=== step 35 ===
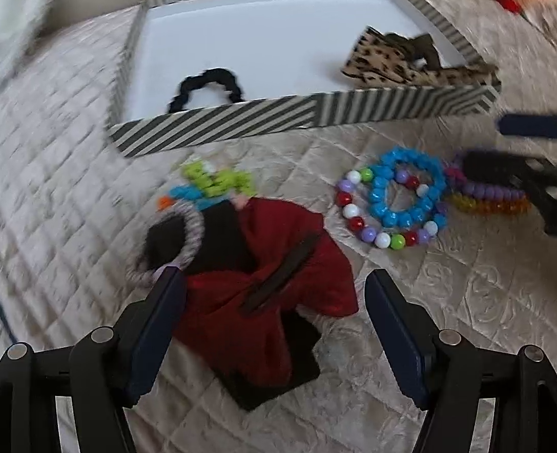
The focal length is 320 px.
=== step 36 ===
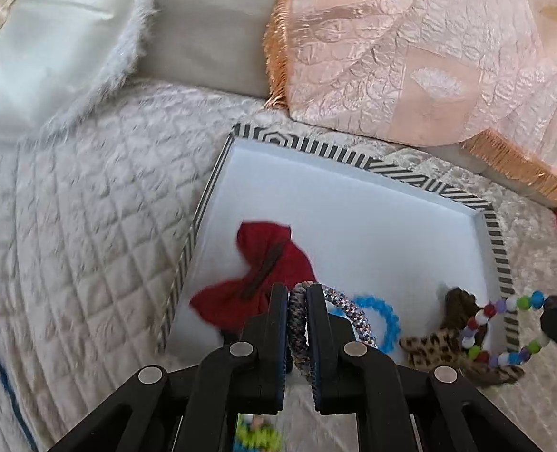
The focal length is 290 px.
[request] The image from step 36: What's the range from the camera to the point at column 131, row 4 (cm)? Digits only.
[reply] 21.9
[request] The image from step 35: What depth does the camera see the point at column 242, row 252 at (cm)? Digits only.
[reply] 15.1
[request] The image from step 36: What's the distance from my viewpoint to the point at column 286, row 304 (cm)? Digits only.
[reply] 10.4
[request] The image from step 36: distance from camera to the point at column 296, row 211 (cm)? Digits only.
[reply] 28.0
